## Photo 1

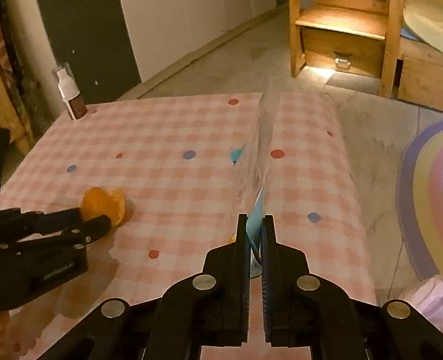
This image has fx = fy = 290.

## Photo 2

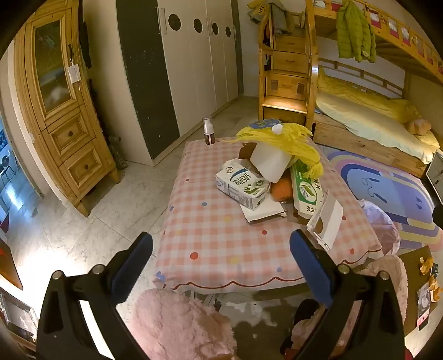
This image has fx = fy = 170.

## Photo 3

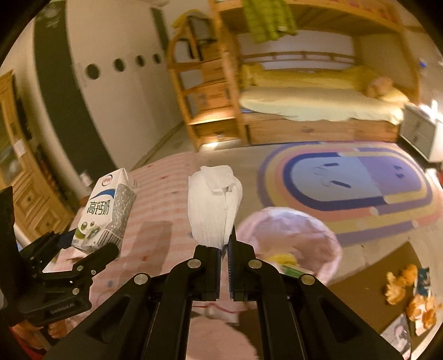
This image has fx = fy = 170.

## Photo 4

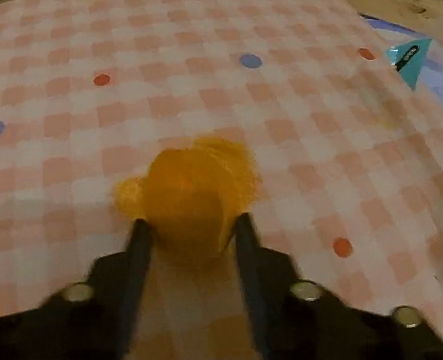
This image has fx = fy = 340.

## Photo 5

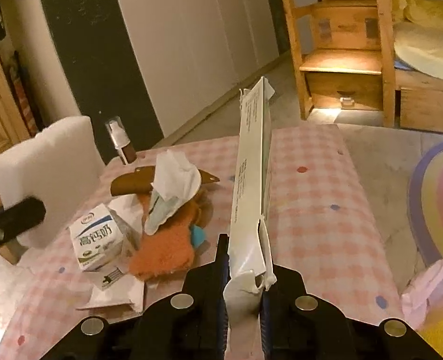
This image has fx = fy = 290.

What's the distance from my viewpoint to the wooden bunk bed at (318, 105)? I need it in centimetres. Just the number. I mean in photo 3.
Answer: 101.4
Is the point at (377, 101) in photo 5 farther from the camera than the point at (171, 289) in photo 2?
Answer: yes
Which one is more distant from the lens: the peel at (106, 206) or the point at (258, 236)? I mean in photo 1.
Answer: peel at (106, 206)
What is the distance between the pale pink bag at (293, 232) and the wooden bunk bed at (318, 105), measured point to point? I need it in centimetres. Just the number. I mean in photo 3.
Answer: 104.3
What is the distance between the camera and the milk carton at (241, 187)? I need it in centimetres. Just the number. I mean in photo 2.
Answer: 33.7
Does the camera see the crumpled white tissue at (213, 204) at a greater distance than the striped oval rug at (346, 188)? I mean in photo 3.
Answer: no
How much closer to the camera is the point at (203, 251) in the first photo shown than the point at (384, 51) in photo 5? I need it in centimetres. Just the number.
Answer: 75.7
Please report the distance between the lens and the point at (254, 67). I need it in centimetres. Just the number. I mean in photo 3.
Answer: 170.3
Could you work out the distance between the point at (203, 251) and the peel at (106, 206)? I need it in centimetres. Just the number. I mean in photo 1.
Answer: 9.9
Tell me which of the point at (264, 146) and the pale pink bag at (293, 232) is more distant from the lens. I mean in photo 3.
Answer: point at (264, 146)
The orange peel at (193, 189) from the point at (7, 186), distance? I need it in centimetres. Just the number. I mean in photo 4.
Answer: 9.5
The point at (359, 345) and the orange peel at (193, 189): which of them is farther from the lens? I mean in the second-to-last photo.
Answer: orange peel at (193, 189)
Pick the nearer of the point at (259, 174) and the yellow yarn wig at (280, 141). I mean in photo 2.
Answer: yellow yarn wig at (280, 141)
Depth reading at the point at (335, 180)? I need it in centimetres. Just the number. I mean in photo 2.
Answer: 38.7
